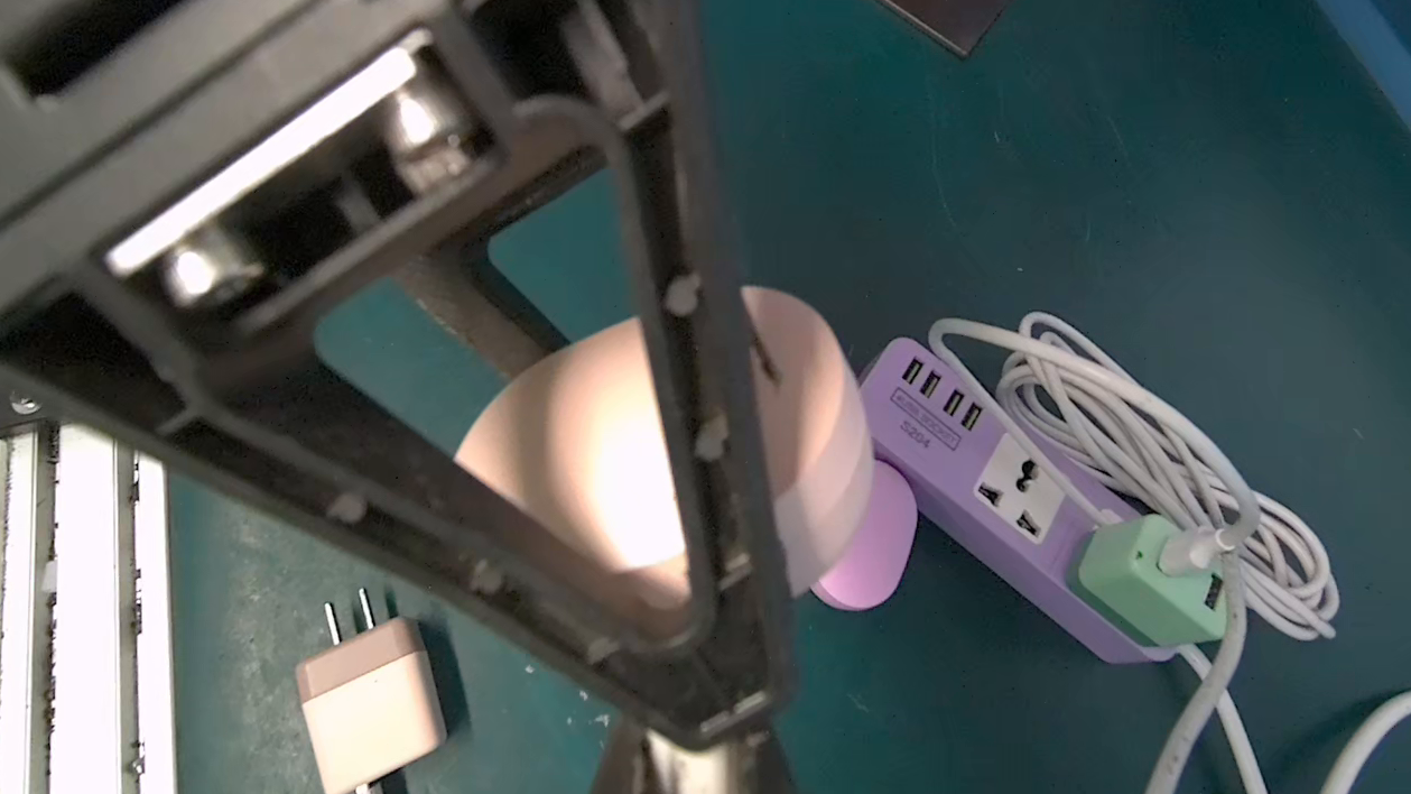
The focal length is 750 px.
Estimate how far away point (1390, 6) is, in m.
0.49
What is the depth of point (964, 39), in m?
0.46
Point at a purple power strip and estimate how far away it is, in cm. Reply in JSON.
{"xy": [999, 504], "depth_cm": 32.6}
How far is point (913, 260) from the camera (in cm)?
40.2
